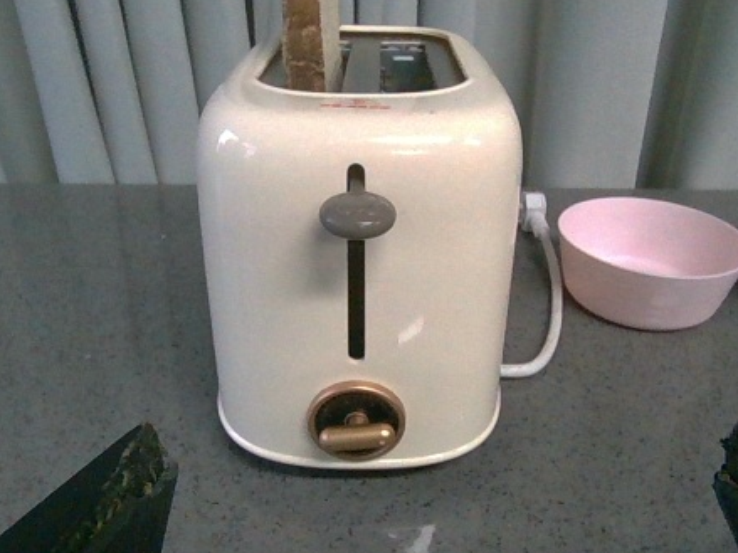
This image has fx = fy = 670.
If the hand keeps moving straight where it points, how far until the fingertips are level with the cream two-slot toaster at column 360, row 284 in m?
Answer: 0.132
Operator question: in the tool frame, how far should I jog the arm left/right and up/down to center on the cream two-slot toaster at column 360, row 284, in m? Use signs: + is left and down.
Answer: [0.014, 0.052]
